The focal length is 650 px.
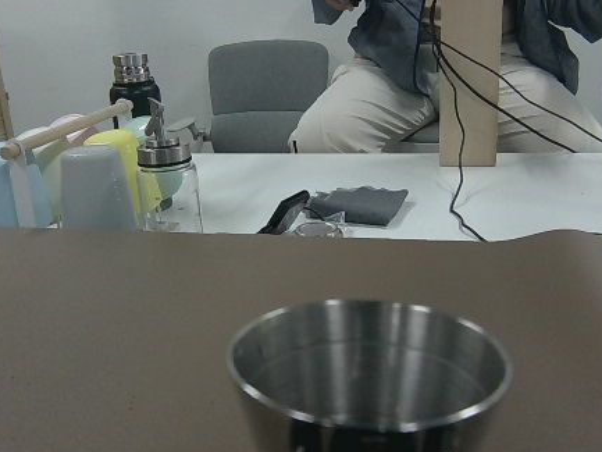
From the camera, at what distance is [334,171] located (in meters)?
1.110

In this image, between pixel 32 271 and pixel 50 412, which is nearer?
pixel 50 412

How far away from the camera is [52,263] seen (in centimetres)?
52.0

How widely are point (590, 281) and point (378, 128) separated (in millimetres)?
941

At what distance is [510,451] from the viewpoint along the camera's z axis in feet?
0.942

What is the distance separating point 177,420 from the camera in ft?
1.057

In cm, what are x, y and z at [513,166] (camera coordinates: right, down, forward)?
(35.5, -10.0, 107.7)

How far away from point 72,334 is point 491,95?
0.829 metres

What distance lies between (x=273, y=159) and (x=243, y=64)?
3.799 feet

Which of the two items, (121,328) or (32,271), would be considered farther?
(32,271)

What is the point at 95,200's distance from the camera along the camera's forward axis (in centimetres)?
62.9

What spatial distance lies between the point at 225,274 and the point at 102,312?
93mm

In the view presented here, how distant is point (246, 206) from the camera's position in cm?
95.7

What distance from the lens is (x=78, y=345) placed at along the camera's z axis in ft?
1.302

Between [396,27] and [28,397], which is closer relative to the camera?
[28,397]

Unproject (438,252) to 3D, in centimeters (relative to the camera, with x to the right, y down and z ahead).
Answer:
(10.6, 2.0, 49.8)

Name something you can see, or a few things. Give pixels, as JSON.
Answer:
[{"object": "small shiny steel measuring cup", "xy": [369, 404]}]

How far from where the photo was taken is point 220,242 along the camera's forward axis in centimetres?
54.2
